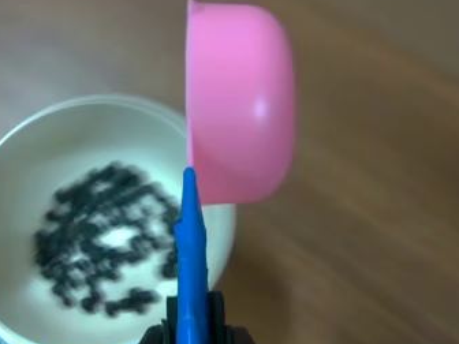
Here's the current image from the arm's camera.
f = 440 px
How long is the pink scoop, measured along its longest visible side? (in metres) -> 0.064 m.
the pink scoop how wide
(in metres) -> 0.033 m.
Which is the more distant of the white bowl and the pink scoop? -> The white bowl.
